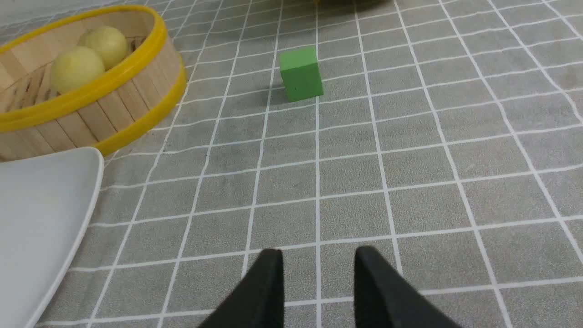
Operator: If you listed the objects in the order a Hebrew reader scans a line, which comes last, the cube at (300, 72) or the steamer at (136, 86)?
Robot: The steamer.
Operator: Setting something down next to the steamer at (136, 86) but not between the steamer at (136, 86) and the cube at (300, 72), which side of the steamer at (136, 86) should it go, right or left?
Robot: Left.
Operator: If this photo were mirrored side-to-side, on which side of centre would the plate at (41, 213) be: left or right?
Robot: Right.
